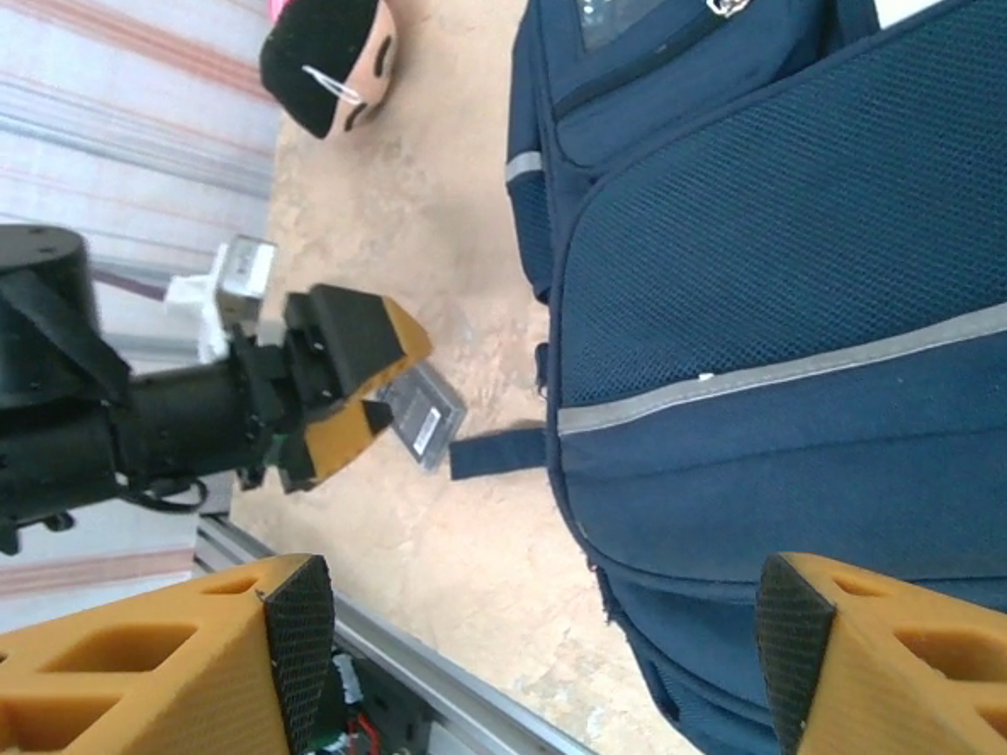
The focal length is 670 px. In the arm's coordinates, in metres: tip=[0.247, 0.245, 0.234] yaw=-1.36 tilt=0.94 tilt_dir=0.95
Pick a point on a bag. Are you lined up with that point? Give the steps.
Bag: at (802, 216)
Going straight down, the gripper lands at: (823, 529)
Error right in the image ≈ -0.001 m
Error up in the image ≈ 0.083 m
Image right, in the arm's axes = (cos(yaw), sin(yaw)) = (cos(-1.36), sin(-1.36)) = (0.209, -0.978)
Image up, in the arm's axes = (-sin(yaw), cos(yaw)) = (0.978, 0.209)
Move = error right × image right + error up × image up = -0.001 × (0.209, -0.978) + 0.083 × (0.978, 0.209) = (0.081, 0.018) m
Target = tip + move = (0.247, 0.245) + (0.081, 0.018) = (0.328, 0.263) m
Distance to move = √(0.081² + 0.018²) = 0.083 m
Lined up (within 0.02 m)? 0.083 ≥ 0.02, so no
